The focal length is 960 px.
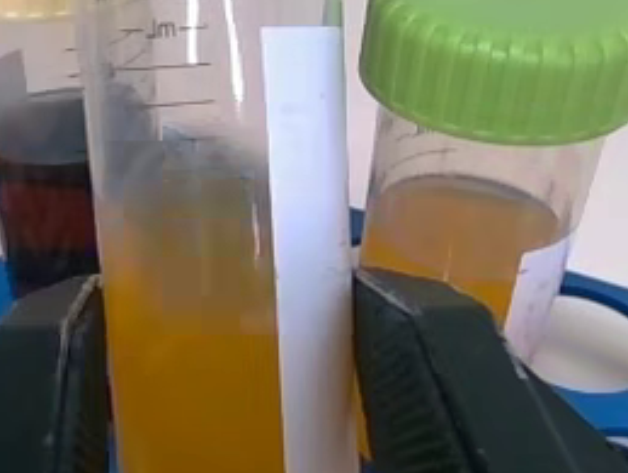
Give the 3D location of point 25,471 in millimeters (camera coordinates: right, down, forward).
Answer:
(-21, 17, 66)

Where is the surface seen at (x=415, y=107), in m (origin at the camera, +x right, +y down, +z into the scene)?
(0.012, -0.015, 0.119)

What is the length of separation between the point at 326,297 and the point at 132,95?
2.9 centimetres

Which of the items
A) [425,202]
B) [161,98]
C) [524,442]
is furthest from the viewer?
[425,202]

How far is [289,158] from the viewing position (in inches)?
3.82

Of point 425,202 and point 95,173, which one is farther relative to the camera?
point 425,202

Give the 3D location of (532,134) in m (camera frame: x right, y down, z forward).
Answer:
(0.024, -0.011, 0.115)

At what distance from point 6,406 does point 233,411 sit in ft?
0.101

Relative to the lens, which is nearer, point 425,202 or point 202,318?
point 202,318

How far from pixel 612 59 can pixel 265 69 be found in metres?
0.041

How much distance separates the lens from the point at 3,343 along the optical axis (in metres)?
0.085

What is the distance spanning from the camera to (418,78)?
0.382ft

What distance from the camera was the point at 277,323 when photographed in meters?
0.098

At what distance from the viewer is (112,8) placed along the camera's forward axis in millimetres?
95

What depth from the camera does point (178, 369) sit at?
0.322ft

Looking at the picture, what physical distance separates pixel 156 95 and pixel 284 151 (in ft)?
0.046

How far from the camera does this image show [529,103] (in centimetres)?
11.3

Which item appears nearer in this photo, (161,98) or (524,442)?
(524,442)

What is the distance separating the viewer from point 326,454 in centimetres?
10.6

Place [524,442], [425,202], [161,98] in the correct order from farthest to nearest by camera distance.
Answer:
[425,202] > [161,98] > [524,442]

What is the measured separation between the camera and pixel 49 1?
5.25 inches

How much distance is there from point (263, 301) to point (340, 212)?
14 mm
